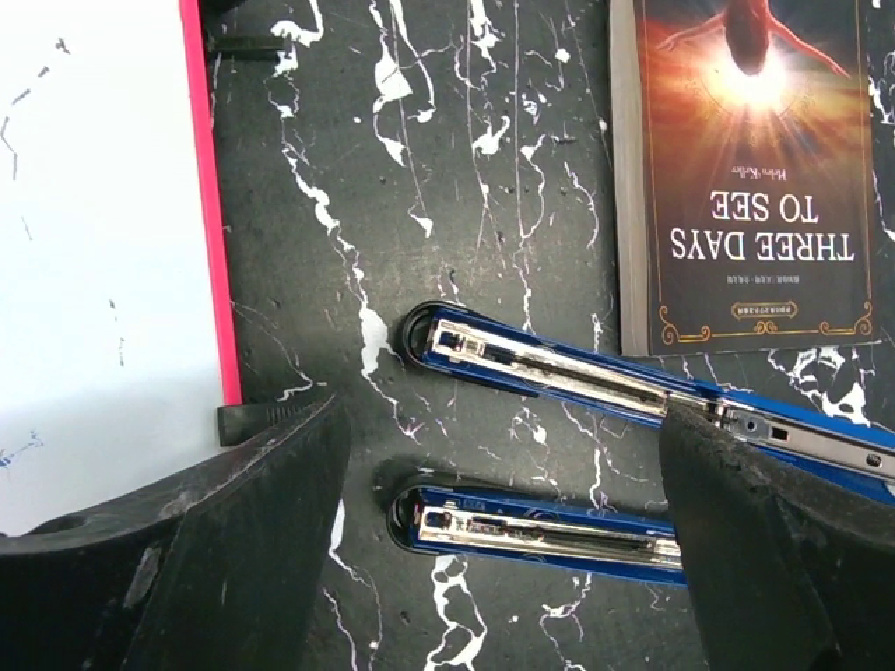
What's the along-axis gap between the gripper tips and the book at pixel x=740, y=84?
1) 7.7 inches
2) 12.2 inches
1)
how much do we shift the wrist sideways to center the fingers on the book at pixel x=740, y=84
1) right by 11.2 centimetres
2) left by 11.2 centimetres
1)
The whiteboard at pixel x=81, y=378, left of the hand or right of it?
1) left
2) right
1)
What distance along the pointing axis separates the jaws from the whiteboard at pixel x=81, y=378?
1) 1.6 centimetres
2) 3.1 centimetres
1)
